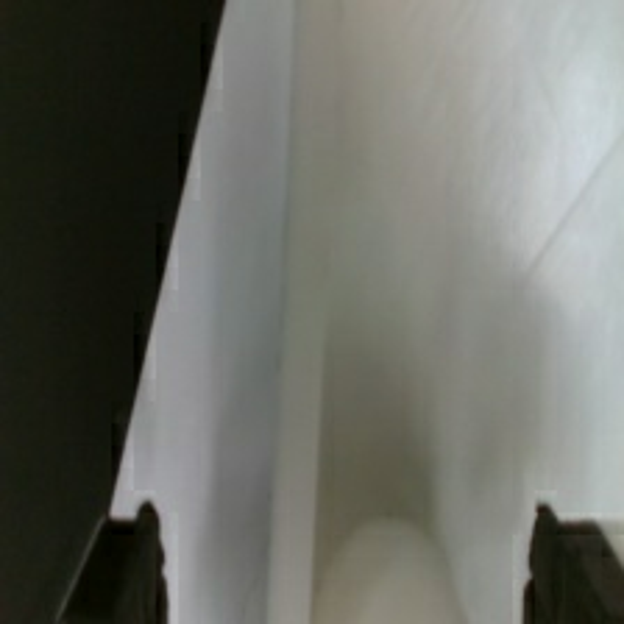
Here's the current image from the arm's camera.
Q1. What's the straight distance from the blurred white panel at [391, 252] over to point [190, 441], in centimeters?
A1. 5.4 cm.

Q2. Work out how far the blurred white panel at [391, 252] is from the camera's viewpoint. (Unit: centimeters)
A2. 10.3 cm.

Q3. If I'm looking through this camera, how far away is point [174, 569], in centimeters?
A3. 10.9 cm.

